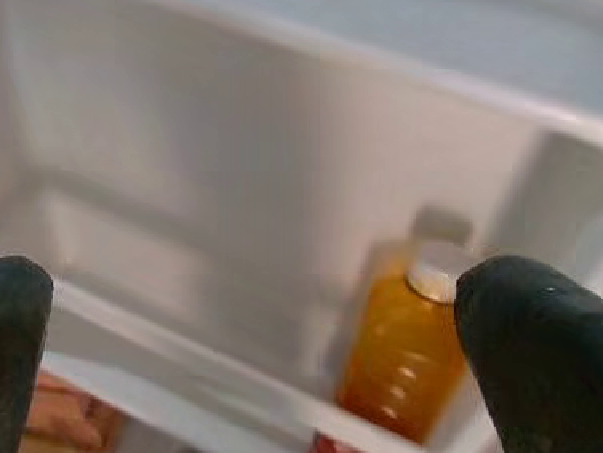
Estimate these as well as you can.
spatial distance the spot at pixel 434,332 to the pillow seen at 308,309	Not in frame
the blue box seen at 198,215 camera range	Blue box not found
